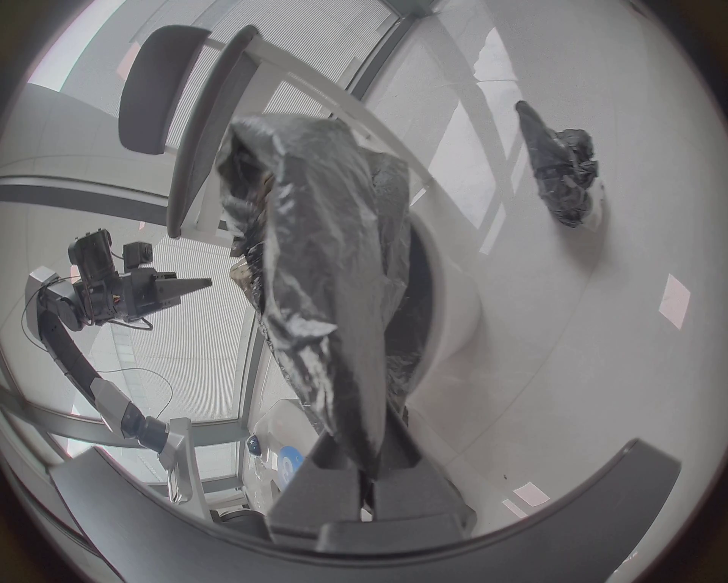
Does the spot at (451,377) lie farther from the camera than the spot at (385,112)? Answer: no
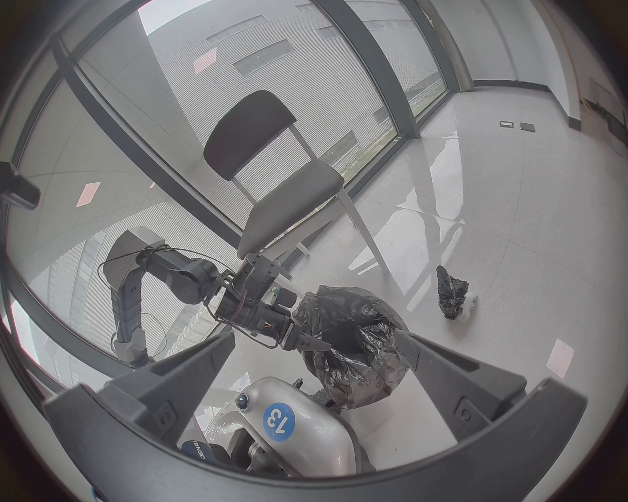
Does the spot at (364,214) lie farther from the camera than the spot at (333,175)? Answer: yes
